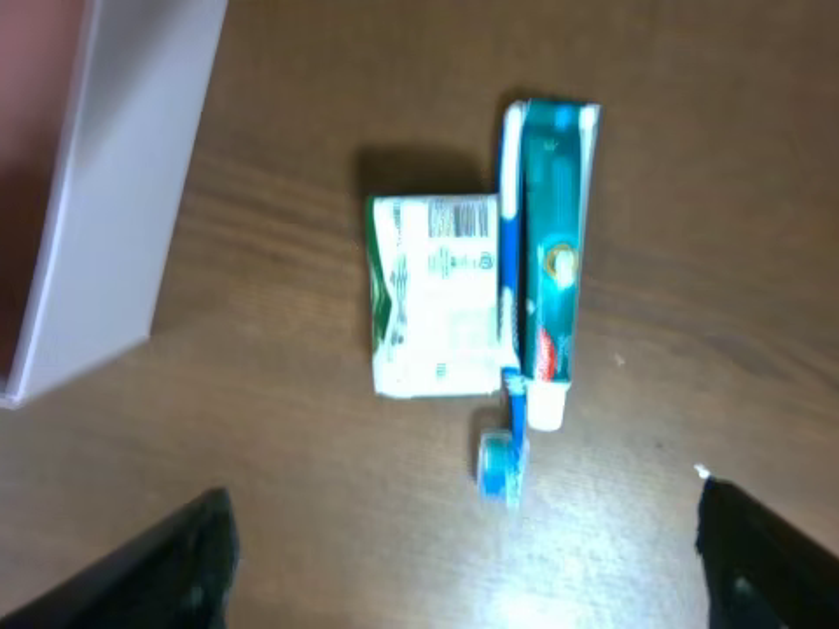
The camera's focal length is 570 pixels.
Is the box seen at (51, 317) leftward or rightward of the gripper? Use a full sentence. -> To reach the box seen at (51, 317), the hand has to go left.
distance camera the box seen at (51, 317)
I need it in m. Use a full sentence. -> From the lens, the box seen at (51, 317) is about 0.17 meters away.
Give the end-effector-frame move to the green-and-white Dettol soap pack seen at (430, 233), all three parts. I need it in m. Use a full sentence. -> In the tool frame, the green-and-white Dettol soap pack seen at (430, 233) is offset from the fingertips by 0.01 meters left, 0.00 meters up and 0.15 meters forward.
